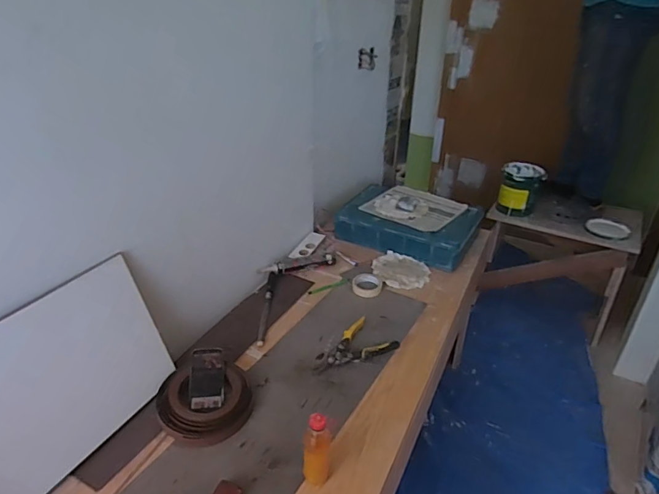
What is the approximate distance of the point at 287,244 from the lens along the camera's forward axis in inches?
62.63

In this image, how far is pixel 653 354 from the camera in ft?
6.151

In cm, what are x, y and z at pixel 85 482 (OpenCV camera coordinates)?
(-48.7, 46.8, 89.0)

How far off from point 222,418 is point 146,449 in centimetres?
17.0

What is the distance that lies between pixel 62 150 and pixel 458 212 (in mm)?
1279

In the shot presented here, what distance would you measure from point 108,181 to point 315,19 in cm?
81.3

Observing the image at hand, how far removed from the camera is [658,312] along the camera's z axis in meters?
1.860

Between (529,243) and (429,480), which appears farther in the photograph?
(529,243)

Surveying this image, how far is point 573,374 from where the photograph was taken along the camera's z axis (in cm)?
201.4

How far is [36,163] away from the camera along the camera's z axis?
0.877 m

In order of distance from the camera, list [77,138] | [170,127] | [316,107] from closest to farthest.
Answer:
1. [77,138]
2. [170,127]
3. [316,107]

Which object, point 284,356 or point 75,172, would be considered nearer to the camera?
point 75,172

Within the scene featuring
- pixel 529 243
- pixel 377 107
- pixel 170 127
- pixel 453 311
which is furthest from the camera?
pixel 529 243

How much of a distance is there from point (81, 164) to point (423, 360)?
3.152ft

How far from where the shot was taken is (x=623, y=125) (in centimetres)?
202.9

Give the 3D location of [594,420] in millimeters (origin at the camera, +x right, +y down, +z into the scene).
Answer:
(1006, 658, 1795)

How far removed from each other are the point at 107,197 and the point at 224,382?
1.717 feet

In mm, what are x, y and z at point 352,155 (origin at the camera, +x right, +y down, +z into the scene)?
(93, -376, 1884)

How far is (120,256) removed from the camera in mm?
1041

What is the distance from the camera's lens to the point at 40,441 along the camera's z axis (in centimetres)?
89.8

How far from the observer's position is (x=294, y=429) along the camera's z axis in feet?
3.347

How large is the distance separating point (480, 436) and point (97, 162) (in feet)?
5.151

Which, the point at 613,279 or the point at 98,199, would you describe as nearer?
the point at 98,199
